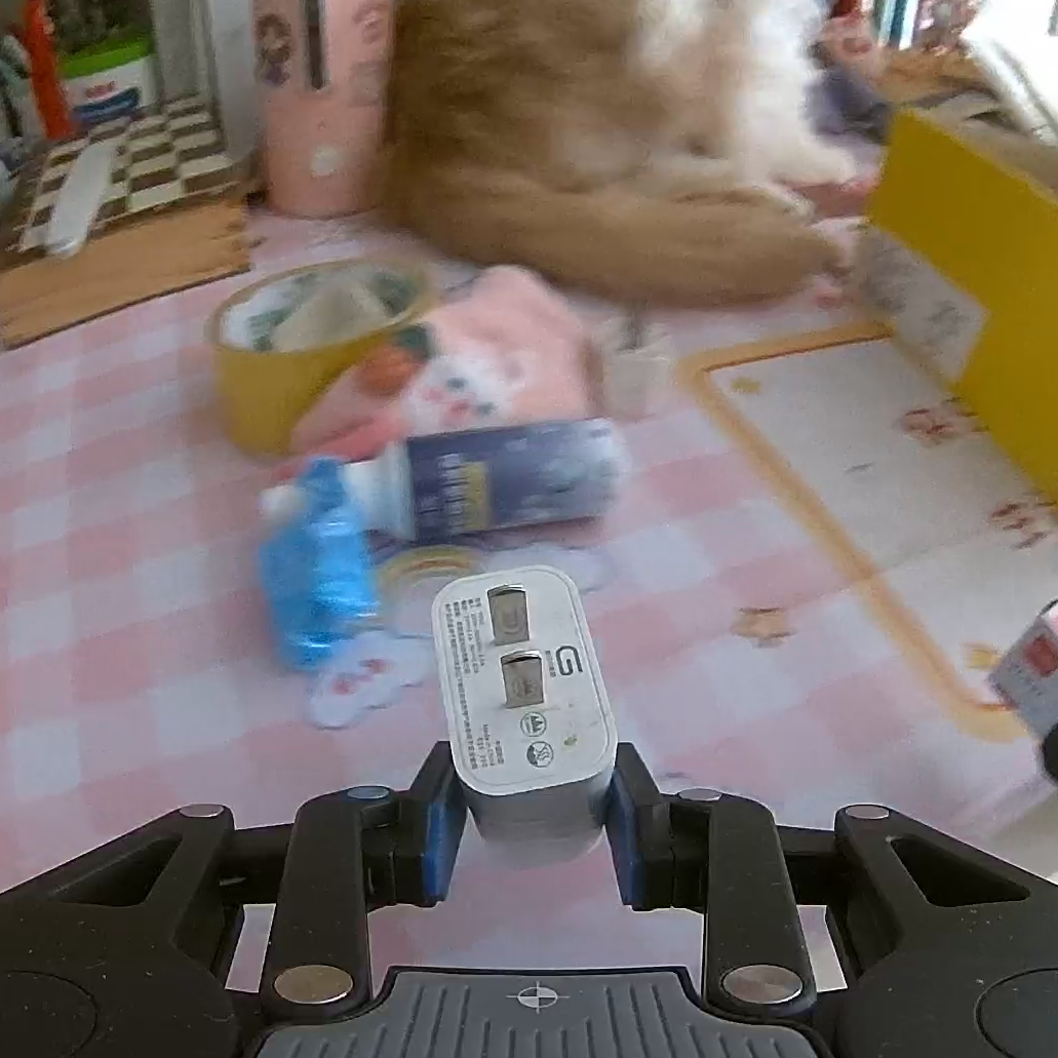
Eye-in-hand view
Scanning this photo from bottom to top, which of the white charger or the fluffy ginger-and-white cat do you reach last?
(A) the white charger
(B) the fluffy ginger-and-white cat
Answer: (B) the fluffy ginger-and-white cat
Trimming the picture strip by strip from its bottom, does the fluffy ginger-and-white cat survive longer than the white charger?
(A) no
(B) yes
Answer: (B) yes
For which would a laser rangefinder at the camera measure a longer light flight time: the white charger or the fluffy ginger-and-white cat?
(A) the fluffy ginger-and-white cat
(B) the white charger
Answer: (A) the fluffy ginger-and-white cat
